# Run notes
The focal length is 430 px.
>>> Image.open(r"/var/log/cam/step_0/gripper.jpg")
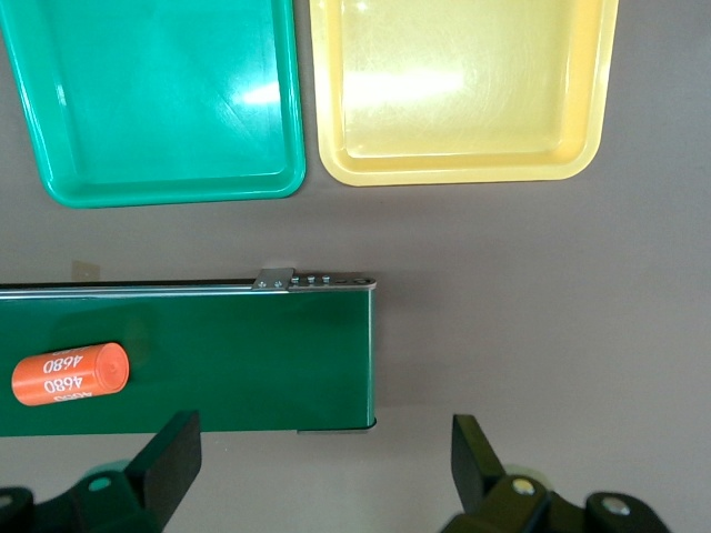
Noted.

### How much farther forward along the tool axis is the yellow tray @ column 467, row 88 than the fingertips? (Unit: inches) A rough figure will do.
~11 in

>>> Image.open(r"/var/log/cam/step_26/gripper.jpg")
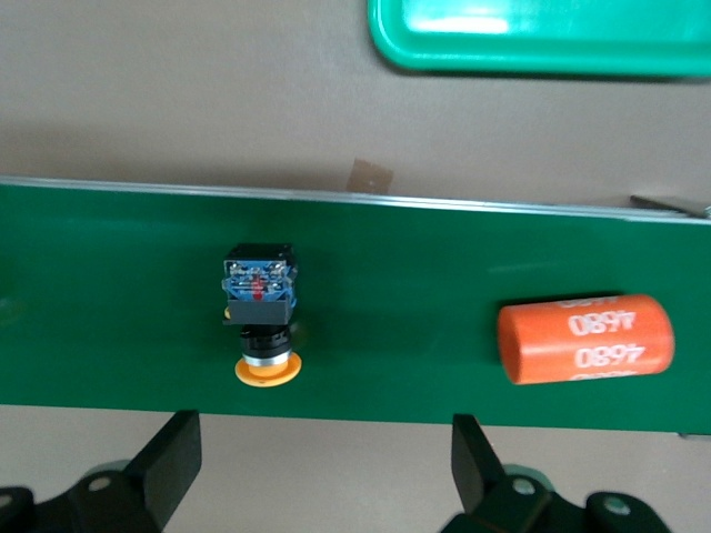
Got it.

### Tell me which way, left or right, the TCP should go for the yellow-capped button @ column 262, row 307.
Left

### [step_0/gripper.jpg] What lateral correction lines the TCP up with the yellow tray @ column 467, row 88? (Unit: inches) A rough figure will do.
Right 5 in

